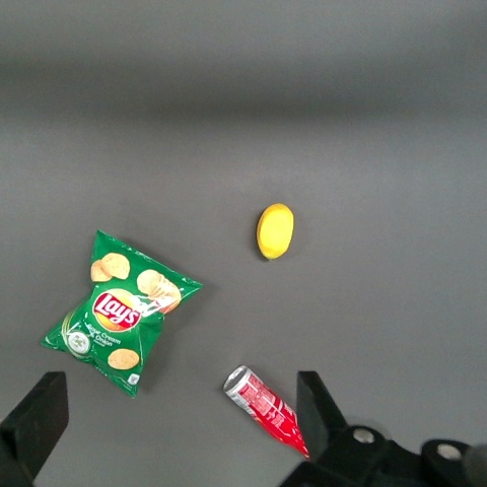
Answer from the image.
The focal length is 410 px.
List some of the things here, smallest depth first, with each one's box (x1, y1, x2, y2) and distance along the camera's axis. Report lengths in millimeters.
- yellow lemon: [257, 203, 294, 260], 535 mm
- green chip bag: [42, 230, 202, 397], 542 mm
- red soda can: [223, 365, 309, 459], 573 mm

